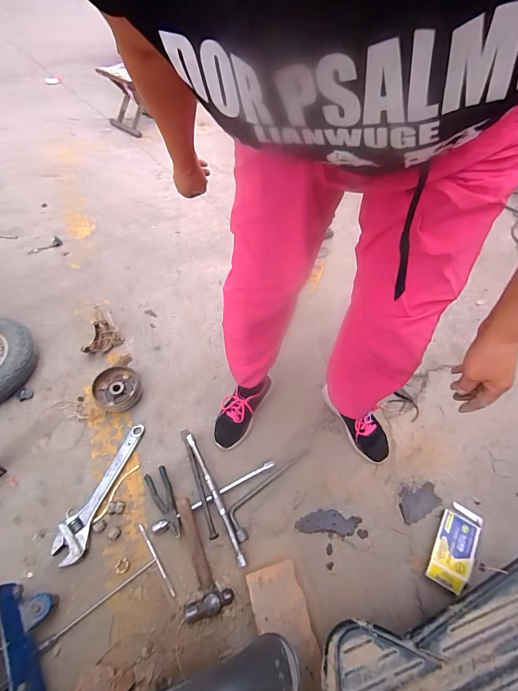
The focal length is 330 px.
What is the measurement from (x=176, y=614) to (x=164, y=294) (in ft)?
3.118

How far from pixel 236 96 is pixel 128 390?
0.925 metres

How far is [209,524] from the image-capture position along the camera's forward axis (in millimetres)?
818

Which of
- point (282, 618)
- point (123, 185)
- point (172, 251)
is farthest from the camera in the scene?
point (123, 185)

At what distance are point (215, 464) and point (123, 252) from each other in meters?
0.984

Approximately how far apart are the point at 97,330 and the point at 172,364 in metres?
0.292

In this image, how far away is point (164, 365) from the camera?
1094mm

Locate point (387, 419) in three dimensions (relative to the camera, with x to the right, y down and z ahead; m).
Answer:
(0.380, 0.221, 0.993)

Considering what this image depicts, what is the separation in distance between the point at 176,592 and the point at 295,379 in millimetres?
619

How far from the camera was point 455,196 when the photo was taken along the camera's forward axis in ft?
1.449

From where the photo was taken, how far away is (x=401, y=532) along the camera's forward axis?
32.84 inches

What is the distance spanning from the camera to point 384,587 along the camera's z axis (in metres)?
0.775

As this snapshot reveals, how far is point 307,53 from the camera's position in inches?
6.56

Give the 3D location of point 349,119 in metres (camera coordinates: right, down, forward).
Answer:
(0.054, -0.134, 0.199)

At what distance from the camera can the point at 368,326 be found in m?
0.616

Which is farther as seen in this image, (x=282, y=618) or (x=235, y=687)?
(x=282, y=618)

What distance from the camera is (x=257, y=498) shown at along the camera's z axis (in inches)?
34.47

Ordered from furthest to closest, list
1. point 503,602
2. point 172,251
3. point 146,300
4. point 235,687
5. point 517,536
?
1. point 172,251
2. point 146,300
3. point 517,536
4. point 503,602
5. point 235,687

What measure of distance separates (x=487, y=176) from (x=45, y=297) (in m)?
1.348

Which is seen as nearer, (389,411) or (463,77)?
(463,77)

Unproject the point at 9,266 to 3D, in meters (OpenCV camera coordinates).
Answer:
(-1.002, -0.318, 1.340)

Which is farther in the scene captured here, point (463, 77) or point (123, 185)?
point (123, 185)

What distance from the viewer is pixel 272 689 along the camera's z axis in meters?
0.466
